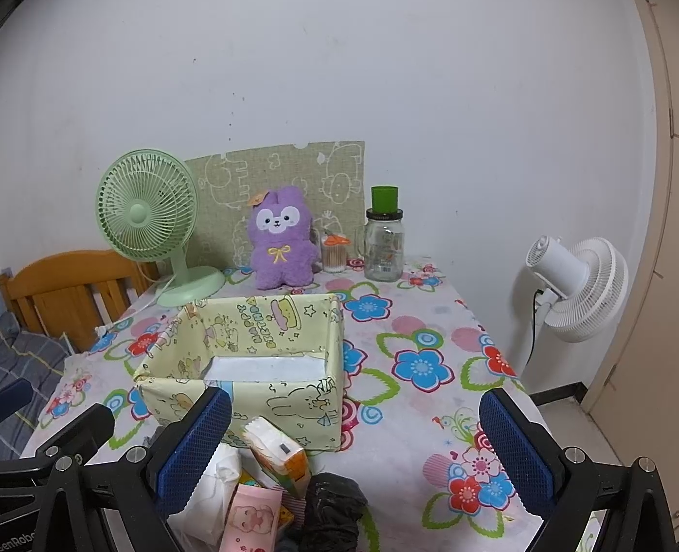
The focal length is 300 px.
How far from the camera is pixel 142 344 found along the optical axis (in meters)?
0.435

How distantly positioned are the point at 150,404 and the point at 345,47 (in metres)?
0.723

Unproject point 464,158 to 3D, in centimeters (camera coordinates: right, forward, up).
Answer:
(29.4, 63.7, 28.7)

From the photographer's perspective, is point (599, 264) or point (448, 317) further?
point (599, 264)

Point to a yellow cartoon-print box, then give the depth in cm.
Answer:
[260,385], 21.7 cm

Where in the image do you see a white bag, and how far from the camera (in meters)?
(211, 497), 0.171 meters

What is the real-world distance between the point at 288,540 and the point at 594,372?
144.7 centimetres

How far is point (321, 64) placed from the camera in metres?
0.543

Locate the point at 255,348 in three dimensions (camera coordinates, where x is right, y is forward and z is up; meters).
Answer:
(-0.111, 0.373, -0.093)

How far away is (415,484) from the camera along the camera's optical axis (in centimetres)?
21.5

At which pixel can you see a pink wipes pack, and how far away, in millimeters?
[250,526], 158 millimeters

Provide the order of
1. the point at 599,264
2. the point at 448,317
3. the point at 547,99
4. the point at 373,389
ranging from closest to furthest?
the point at 373,389, the point at 448,317, the point at 599,264, the point at 547,99

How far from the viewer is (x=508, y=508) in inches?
6.76

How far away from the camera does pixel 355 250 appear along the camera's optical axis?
70.7 centimetres

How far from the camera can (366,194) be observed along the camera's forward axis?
2.201 ft

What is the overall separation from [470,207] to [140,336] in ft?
2.560

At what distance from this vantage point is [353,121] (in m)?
0.603

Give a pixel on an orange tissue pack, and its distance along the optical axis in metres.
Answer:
[279,453], 0.188 metres

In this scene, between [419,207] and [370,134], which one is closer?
[370,134]

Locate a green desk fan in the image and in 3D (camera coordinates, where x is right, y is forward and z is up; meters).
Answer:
(148, 215), at (-0.332, 0.439, 0.113)

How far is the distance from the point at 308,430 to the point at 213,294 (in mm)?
440

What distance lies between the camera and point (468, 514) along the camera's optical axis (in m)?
0.177

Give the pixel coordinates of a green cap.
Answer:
[384, 200]
